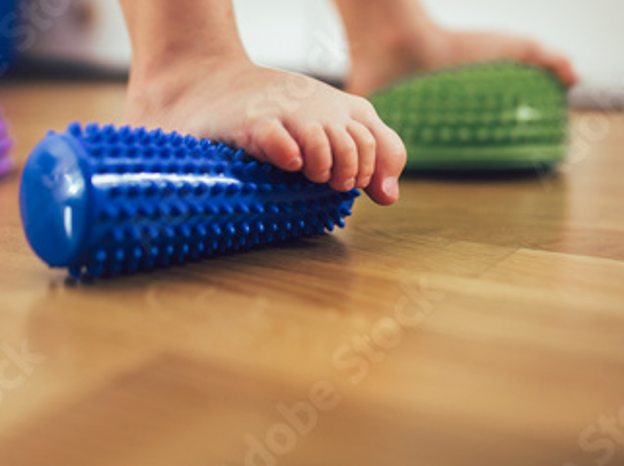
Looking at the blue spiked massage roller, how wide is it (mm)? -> About 63 millimeters.
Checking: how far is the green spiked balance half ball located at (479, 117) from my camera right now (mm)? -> About 930 millimeters.
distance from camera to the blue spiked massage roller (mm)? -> About 640 millimeters.
